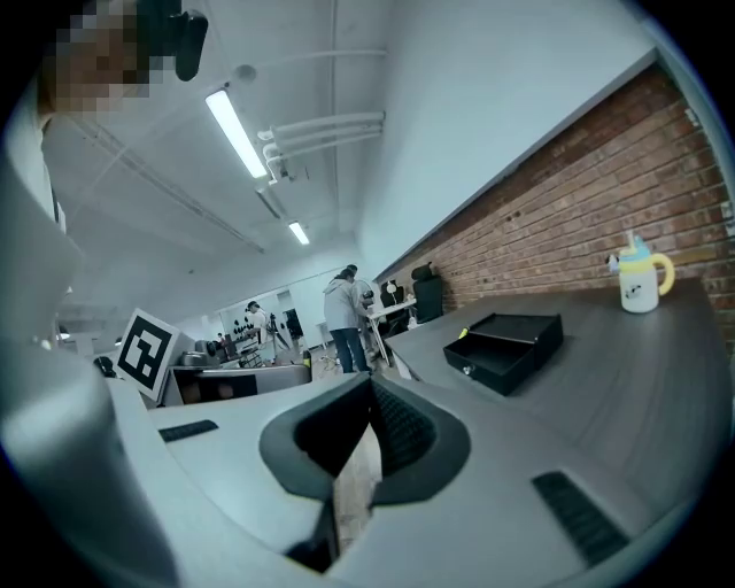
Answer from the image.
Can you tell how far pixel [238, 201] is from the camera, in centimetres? 241.2
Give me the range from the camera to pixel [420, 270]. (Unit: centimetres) 189.3
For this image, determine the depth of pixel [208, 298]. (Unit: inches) 179.2
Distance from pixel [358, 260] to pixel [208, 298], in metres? 5.175
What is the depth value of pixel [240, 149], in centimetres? 122.4
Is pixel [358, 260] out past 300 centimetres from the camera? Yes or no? Yes.
